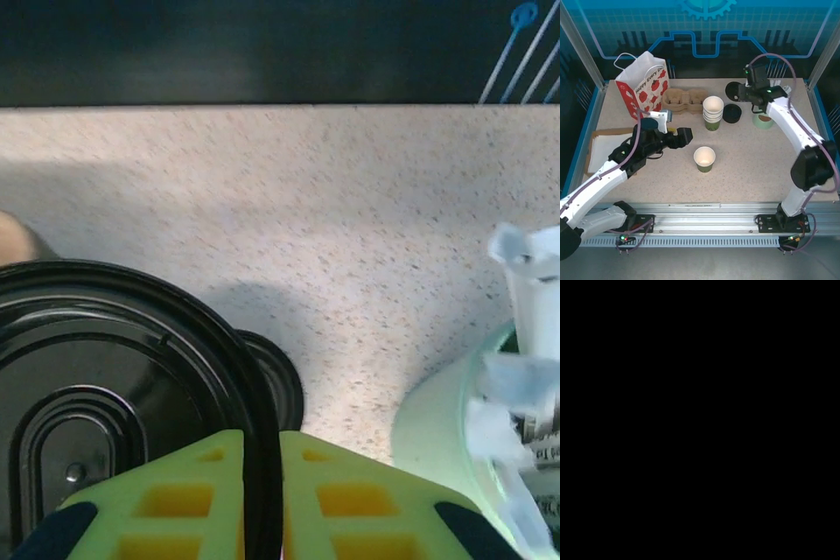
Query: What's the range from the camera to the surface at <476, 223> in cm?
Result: 37.3 cm
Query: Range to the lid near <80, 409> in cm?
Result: 10.4 cm
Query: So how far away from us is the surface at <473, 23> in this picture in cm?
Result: 34.9 cm
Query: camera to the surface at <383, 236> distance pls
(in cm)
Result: 37.1 cm
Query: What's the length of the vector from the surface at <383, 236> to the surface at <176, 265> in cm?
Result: 16.7 cm
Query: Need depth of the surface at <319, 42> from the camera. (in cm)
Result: 36.5 cm
